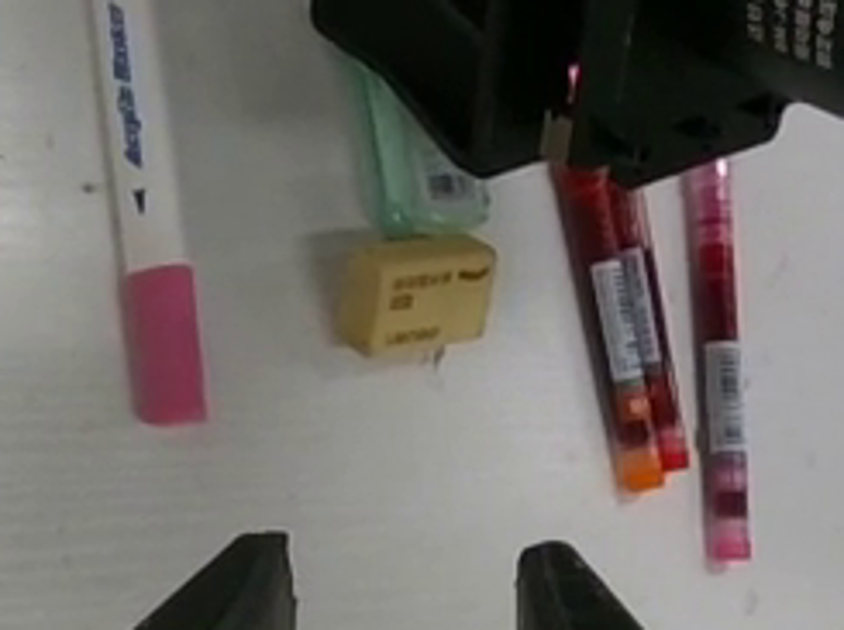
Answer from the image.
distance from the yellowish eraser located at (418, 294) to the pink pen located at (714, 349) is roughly 11 centimeters
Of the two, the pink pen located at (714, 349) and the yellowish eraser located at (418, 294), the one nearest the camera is the yellowish eraser.
